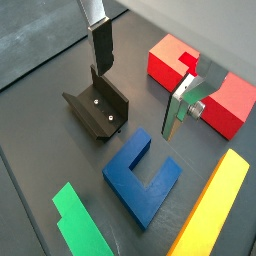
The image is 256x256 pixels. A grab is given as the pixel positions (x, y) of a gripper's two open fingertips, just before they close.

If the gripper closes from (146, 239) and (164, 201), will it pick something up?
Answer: No

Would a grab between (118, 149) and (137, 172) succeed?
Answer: Yes

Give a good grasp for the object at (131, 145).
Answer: [[125, 216], [144, 181]]

